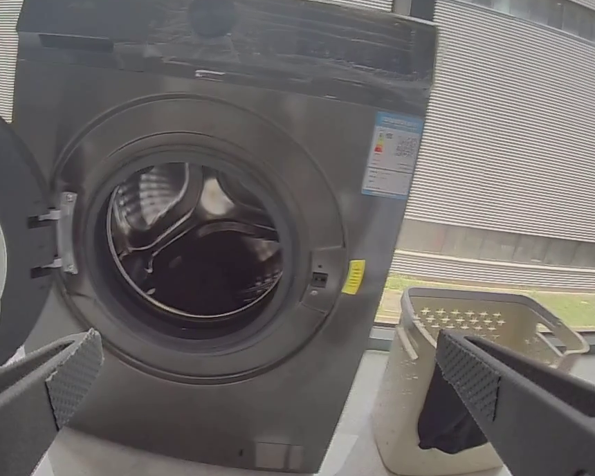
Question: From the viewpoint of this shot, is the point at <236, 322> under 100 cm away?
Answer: yes

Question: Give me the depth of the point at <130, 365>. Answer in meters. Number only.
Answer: 0.553

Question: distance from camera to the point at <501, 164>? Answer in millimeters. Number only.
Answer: 1015

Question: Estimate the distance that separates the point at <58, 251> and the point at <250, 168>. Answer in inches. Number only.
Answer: 12.3

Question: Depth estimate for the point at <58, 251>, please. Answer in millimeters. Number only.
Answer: 472

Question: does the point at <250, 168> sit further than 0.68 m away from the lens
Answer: no

